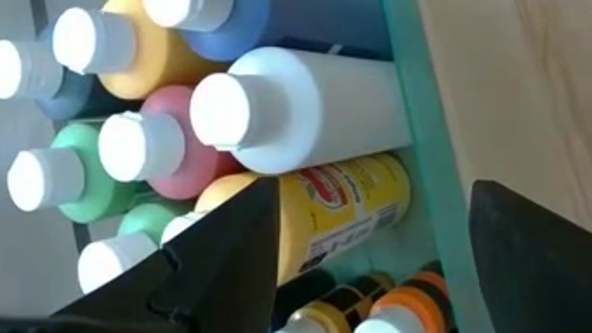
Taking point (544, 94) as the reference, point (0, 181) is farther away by 69.5 inches.
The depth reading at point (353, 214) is 10.5 inches.
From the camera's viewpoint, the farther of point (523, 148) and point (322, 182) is point (523, 148).
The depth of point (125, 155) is 8.7 inches.
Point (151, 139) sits 8.7 inches from the camera.
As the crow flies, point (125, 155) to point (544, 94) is 8.3 inches.
